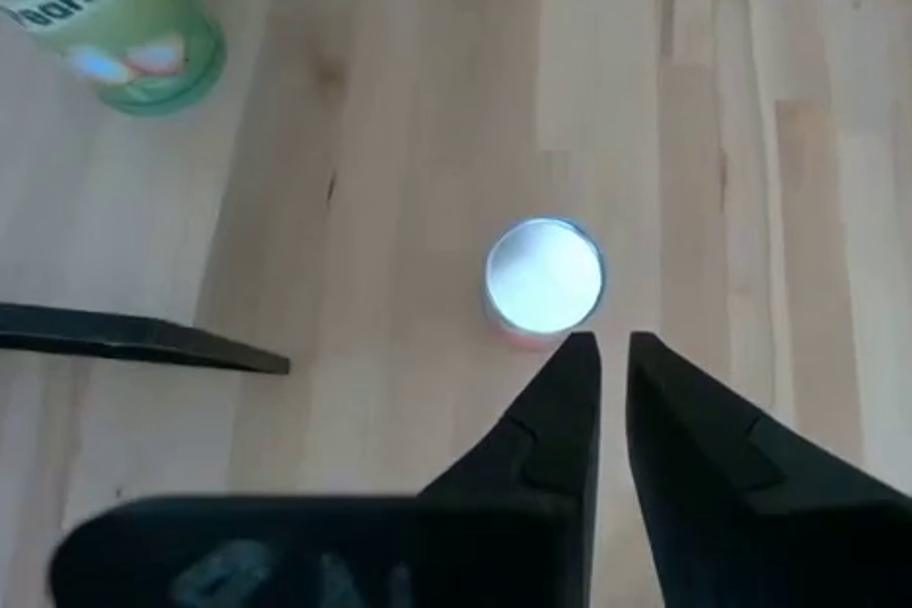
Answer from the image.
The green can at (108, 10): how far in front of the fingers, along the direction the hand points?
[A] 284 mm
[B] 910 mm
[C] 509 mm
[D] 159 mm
[D] 159 mm
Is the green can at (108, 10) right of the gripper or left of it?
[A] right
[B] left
[B] left
